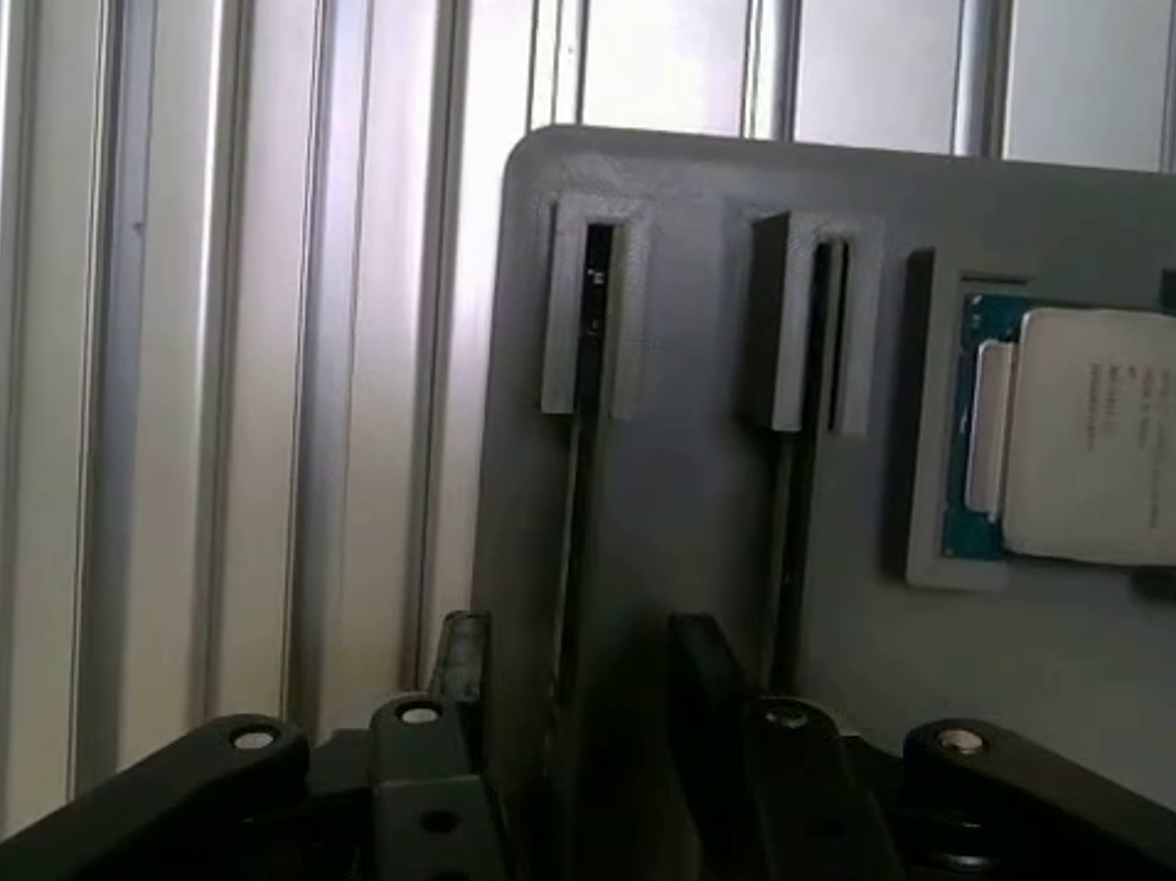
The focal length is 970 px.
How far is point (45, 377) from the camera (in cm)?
18.3
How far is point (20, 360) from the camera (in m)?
0.183
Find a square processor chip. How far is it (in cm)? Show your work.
Pixel: (1115, 436)
Edges: (1100, 561), (1118, 311)
Size in the image = √((1118 − 1100)² + (561 − 311)²) = 251 px
Actual size ≈ 4.2 cm
Distance = focal length × actual size ÷ size in the image = 970 × 4.2 ÷ 251 = 16.2 cm
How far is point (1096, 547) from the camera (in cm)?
16.0
